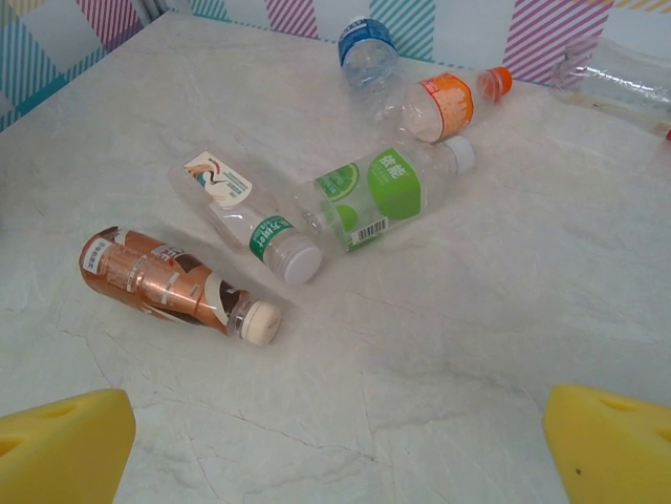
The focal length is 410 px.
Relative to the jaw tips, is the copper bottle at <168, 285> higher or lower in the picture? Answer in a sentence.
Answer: The copper bottle at <168, 285> is higher in the picture.
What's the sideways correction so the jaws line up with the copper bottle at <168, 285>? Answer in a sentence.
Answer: The lateral move that lines the hand up with the copper bottle at <168, 285> is 0.125 metres left.
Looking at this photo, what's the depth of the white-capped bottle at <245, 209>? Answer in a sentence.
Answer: The scene depth at the white-capped bottle at <245, 209> is 0.339 metres.
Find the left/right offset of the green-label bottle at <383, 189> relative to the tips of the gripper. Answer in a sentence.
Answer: The arm's lateral step to align the jaws with the green-label bottle at <383, 189> is 0.039 metres right.
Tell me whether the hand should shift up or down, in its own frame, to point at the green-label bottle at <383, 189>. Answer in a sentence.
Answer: For pointing at the green-label bottle at <383, 189>, the required vertical shift in the gripper frame is down.
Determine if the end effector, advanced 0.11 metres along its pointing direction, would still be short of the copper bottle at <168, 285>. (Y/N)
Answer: Y.
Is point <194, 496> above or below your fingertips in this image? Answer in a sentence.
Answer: In the image, point <194, 496> is below the fingertips.
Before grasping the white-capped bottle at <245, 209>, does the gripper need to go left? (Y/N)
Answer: Y.
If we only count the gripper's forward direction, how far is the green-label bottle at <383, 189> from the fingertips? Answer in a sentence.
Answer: Projected onto the approach axis, the distance from the fingertips to the green-label bottle at <383, 189> comes to 0.249 metres.
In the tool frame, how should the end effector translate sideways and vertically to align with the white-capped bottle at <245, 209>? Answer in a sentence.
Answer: The sideways and vertical offset from the gripper's axis to the white-capped bottle at <245, 209> is 0.072 metres left and 0.045 metres down.
